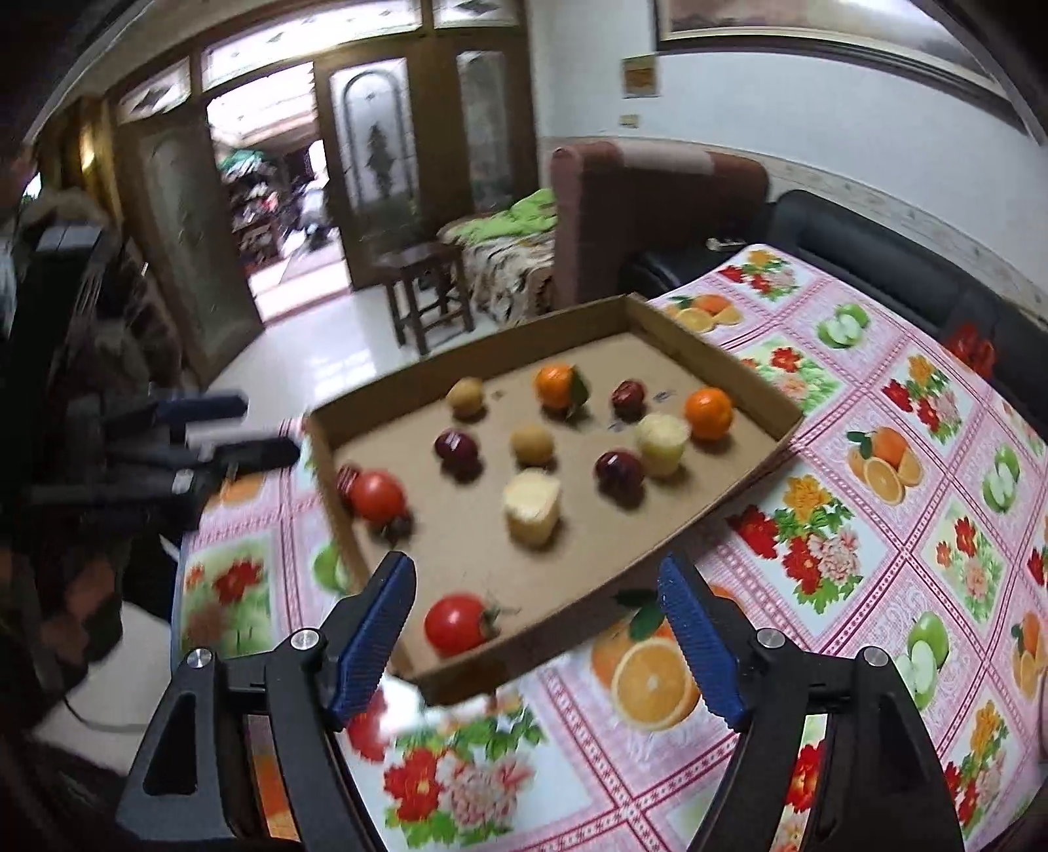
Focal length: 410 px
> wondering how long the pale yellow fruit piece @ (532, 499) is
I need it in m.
The estimate for the length of the pale yellow fruit piece @ (532, 499) is 0.042 meters.
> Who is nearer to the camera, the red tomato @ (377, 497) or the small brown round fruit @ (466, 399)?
When the red tomato @ (377, 497) and the small brown round fruit @ (466, 399) are compared by distance to the camera, the closer is the red tomato.
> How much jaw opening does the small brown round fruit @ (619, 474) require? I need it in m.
The small brown round fruit @ (619, 474) is roughly 0.028 meters across.
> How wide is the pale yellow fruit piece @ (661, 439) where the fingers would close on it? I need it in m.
The width across the pale yellow fruit piece @ (661, 439) works out to 0.031 meters.
